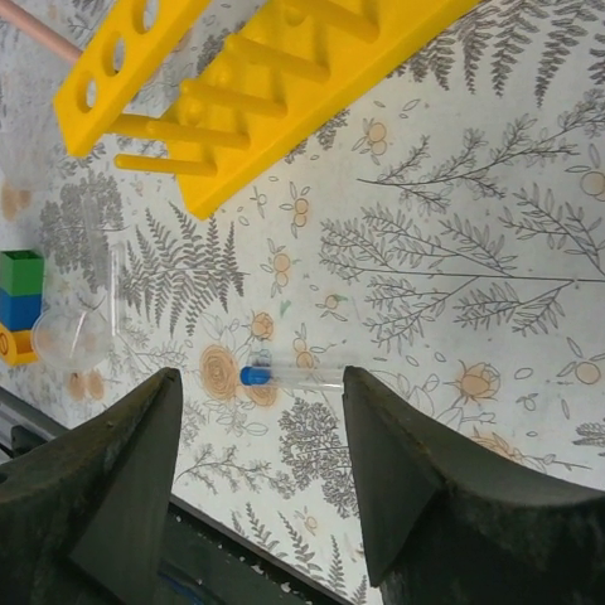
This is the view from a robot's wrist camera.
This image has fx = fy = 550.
I need to line up with the blue cap. How far sideways, in cm? -> Left by 0.6 cm
